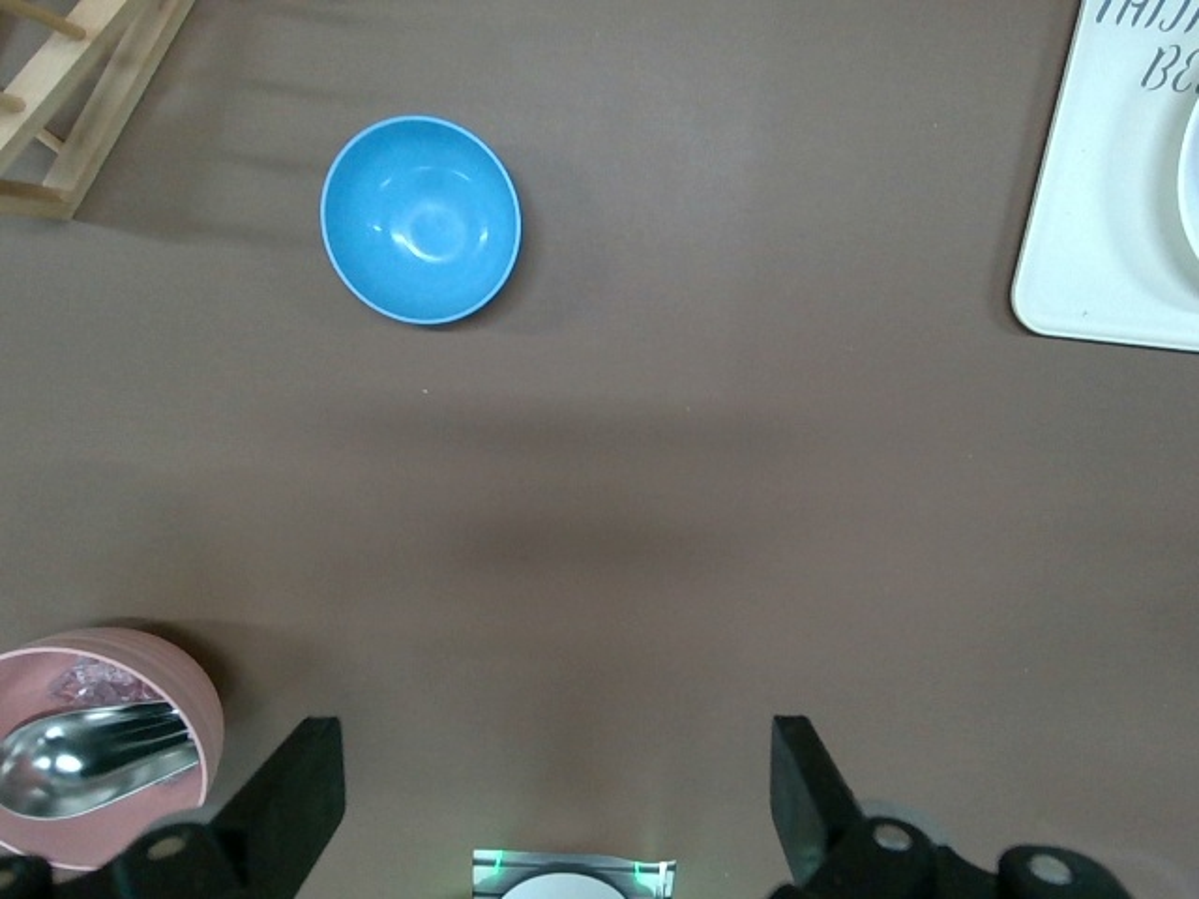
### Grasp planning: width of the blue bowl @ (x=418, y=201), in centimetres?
approx. 13.2cm

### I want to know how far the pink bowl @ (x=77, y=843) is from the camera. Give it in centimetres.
approx. 57.3cm

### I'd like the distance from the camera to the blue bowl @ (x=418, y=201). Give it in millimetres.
approx. 515mm

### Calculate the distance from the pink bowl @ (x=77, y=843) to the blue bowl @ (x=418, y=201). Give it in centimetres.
approx. 56.9cm

